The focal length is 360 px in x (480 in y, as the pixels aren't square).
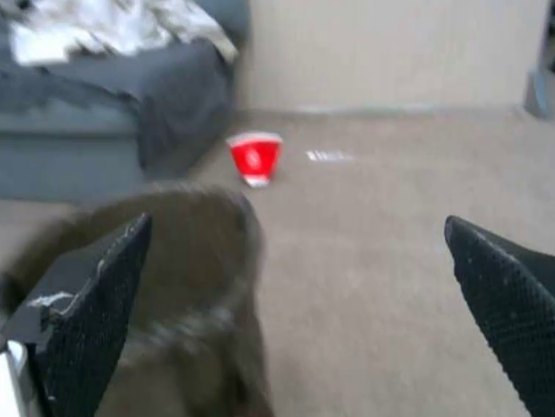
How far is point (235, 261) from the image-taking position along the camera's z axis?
422 millimetres

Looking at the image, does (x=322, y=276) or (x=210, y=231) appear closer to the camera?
(x=210, y=231)

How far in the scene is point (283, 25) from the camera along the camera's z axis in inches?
58.42

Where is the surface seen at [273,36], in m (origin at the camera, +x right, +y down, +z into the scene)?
(-0.018, -0.531, 1.506)

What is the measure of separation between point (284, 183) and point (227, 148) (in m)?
0.329

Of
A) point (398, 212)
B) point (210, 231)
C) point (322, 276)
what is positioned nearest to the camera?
point (210, 231)

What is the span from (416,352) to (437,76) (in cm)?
112.3

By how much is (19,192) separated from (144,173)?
47.8 centimetres

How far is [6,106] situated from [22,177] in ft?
0.577

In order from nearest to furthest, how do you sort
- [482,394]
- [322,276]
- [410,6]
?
1. [482,394]
2. [322,276]
3. [410,6]

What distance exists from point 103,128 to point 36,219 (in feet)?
1.053

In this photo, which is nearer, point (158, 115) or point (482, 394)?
point (482, 394)

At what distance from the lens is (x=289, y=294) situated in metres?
0.694

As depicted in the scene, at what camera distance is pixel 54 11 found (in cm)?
121.7

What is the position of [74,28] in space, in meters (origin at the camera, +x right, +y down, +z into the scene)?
(-0.653, -0.433, 1.128)

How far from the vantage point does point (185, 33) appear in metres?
1.231

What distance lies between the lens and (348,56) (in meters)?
1.486

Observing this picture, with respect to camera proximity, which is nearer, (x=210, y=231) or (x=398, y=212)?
(x=210, y=231)

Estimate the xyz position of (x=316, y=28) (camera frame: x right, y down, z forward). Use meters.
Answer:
(0.157, -0.540, 1.471)

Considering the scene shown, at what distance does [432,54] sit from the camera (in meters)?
1.432

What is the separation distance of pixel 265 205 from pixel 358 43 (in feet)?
2.549

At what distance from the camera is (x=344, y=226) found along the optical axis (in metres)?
0.863

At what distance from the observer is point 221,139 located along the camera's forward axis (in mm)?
1369
